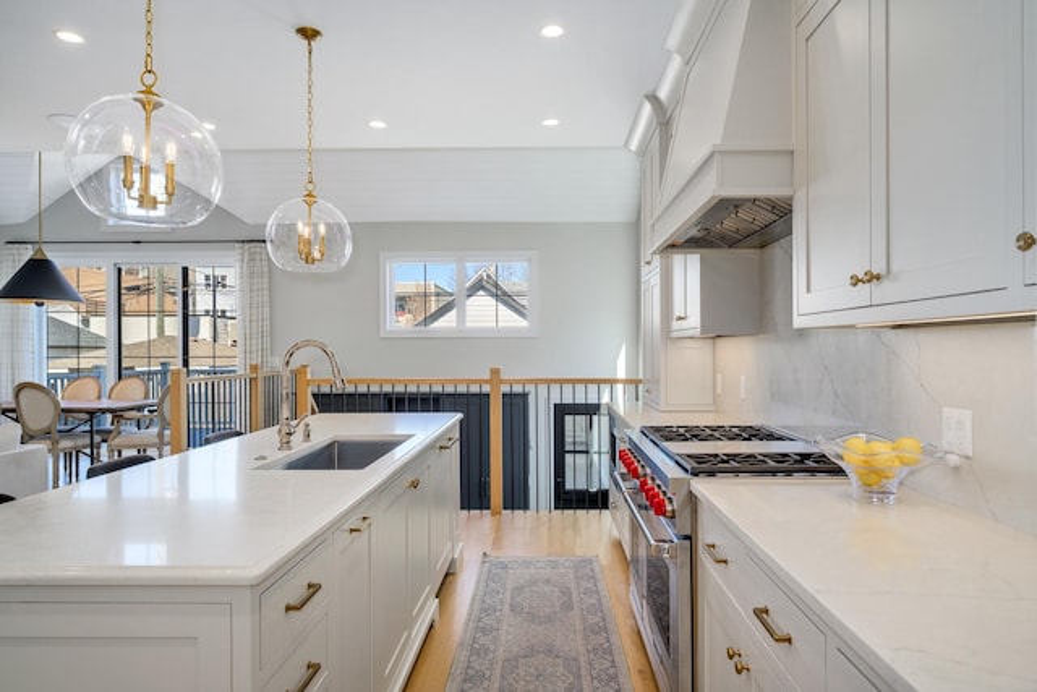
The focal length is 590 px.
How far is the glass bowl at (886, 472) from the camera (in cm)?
151.8
